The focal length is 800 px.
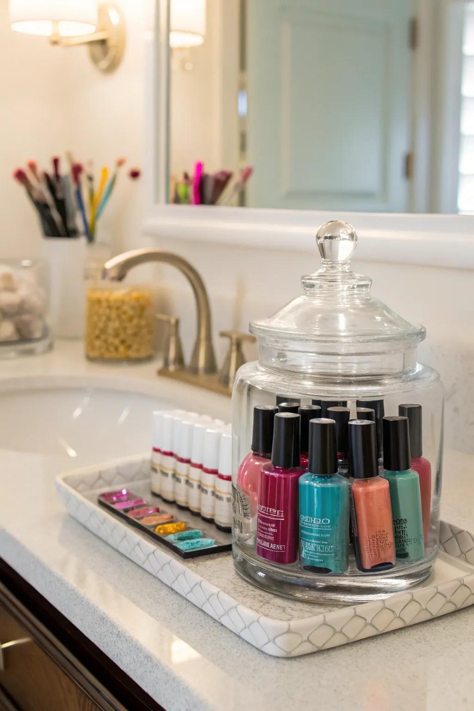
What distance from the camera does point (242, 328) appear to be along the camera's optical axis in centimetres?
136

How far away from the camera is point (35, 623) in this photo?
0.72 meters

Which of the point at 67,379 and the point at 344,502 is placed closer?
the point at 344,502

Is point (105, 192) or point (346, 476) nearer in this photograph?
point (346, 476)

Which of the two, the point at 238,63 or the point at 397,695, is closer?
the point at 397,695

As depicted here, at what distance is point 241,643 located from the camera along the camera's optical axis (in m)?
0.56

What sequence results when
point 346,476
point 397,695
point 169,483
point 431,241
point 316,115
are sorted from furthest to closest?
point 316,115, point 431,241, point 169,483, point 346,476, point 397,695

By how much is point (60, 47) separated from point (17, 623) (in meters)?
1.44

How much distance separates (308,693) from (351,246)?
36 cm

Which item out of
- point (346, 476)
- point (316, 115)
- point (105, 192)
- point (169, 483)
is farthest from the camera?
point (105, 192)

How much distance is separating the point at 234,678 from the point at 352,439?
18 cm

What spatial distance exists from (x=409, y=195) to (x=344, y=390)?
1.53ft

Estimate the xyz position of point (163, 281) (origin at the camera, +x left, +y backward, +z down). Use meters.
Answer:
(0.14, -1.57, -0.15)

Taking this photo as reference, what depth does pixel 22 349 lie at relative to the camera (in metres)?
1.50

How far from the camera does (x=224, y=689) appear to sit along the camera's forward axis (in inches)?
19.5

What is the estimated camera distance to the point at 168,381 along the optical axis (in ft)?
4.32

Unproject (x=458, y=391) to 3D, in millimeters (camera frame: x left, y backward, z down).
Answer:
(-268, -966, 44)

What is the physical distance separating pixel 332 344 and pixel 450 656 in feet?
0.77

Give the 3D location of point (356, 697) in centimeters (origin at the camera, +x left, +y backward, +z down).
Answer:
(-7, -49, 21)

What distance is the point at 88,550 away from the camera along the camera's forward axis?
711 mm

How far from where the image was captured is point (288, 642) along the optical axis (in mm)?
526

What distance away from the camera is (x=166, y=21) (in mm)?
1445

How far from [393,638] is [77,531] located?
324 mm
